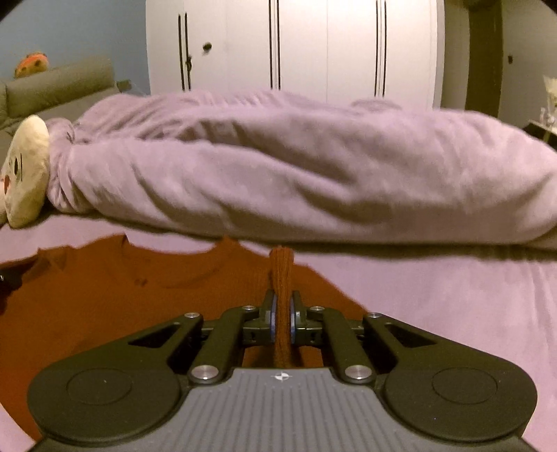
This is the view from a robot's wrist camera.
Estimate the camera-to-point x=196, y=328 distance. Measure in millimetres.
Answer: 82 millimetres
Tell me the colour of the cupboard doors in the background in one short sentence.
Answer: The cupboard doors are white.
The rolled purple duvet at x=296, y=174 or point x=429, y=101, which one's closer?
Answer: the rolled purple duvet at x=296, y=174
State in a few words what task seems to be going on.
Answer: Handling fabric on a bed
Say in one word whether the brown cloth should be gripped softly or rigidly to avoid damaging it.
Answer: Softly
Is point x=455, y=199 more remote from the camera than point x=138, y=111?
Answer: no
